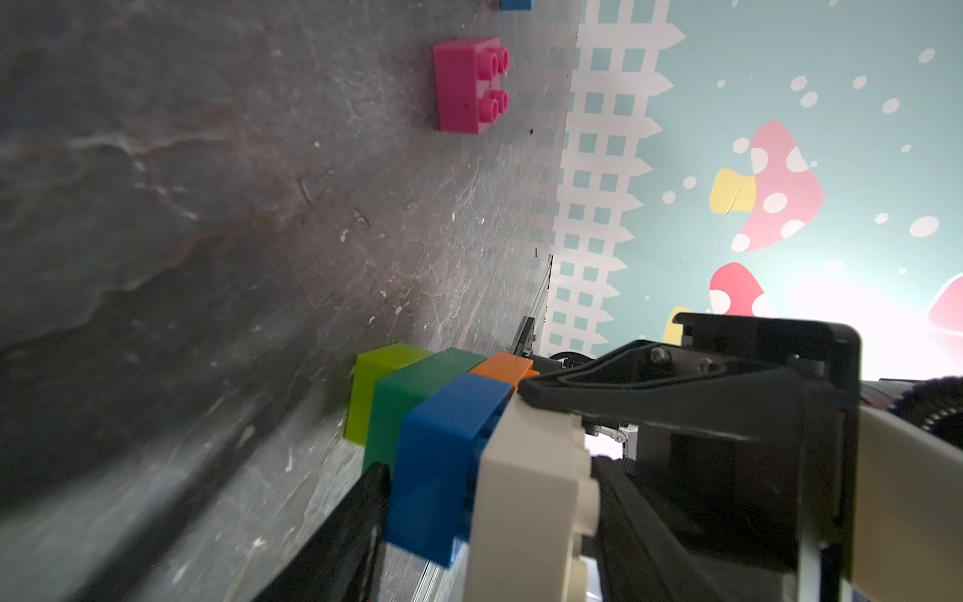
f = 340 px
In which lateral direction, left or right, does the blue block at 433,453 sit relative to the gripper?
left
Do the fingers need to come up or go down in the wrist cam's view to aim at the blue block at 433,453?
up
